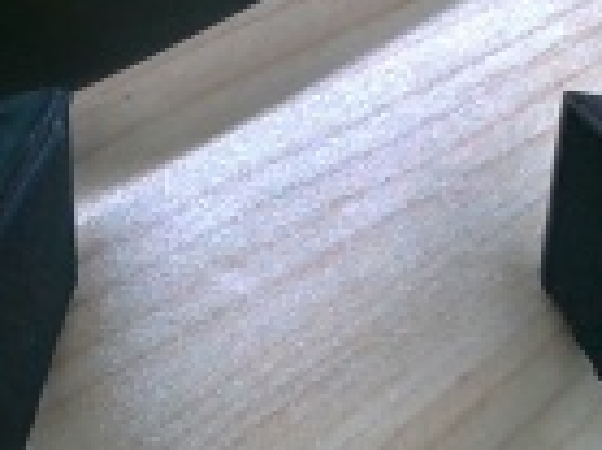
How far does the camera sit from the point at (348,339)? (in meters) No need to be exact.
0.11 meters

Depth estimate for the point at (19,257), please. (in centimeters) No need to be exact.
7 centimeters

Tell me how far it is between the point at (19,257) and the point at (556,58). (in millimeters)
78 millimeters

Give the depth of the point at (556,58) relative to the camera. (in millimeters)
124 millimeters

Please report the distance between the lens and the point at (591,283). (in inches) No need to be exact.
3 inches

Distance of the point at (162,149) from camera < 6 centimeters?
No

